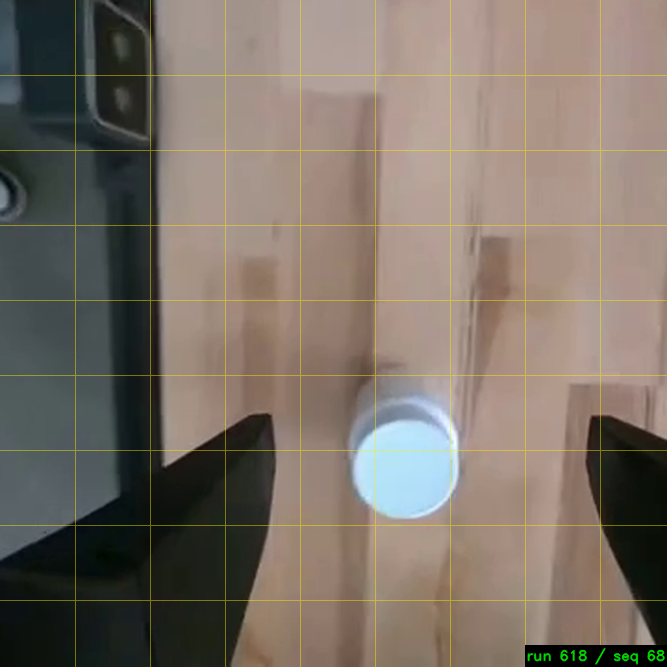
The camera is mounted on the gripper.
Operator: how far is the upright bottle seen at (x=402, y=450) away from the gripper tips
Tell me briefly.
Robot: The gap from the gripper tips to the upright bottle seen at (x=402, y=450) is around 98mm.
